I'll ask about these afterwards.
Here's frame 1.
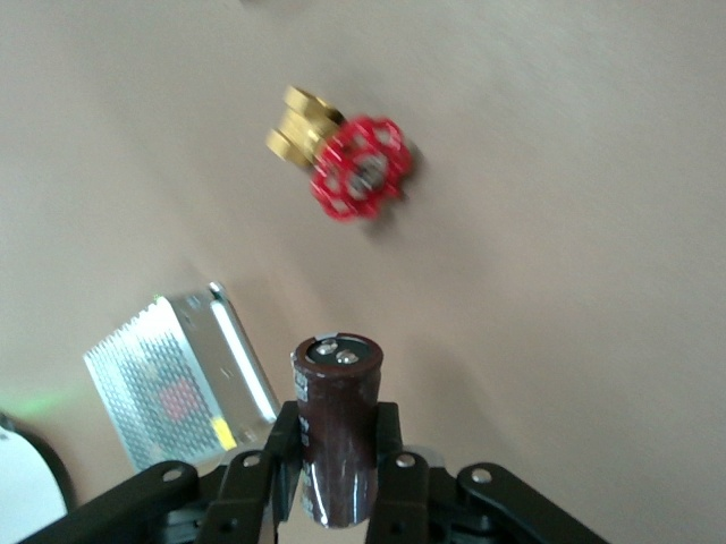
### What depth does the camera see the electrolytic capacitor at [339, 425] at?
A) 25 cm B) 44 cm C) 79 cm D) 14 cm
D) 14 cm

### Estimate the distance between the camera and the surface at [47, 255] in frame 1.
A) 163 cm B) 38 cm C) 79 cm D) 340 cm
B) 38 cm

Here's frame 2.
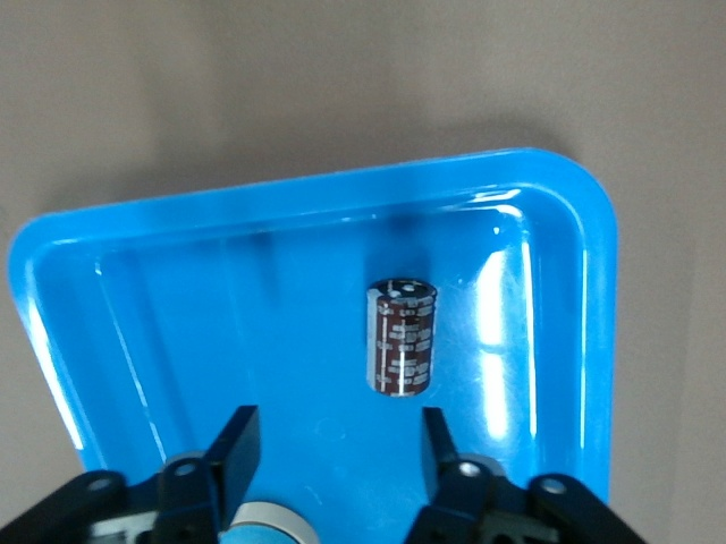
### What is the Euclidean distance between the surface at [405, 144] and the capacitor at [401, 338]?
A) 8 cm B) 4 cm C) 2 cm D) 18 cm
A) 8 cm

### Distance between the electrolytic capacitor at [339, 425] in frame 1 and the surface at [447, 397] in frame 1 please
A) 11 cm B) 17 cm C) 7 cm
A) 11 cm

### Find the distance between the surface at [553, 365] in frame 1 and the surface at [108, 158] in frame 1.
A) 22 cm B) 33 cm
B) 33 cm

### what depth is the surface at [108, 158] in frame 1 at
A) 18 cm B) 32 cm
B) 32 cm

